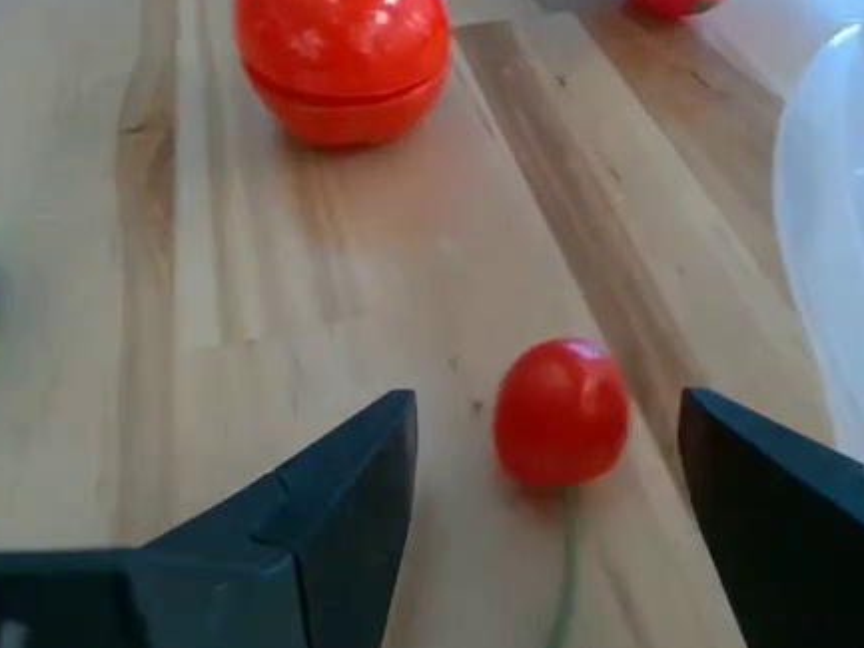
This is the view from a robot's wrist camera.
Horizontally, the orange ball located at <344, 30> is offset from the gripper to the left.
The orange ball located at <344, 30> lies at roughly fifteen centimetres from the camera.
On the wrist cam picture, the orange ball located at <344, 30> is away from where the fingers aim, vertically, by six centimetres up.
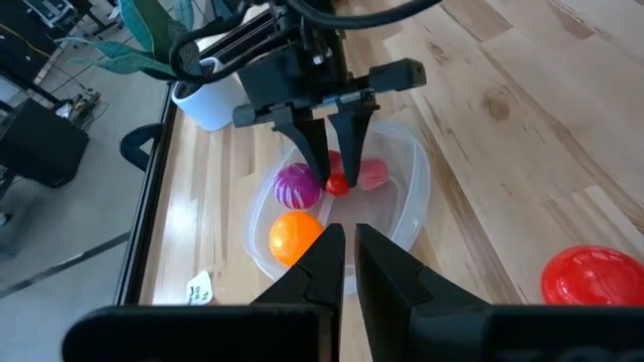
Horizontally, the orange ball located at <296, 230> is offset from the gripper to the left.
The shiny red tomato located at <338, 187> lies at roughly thirty-two centimetres from the camera.
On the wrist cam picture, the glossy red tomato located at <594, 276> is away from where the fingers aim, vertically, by six centimetres down.
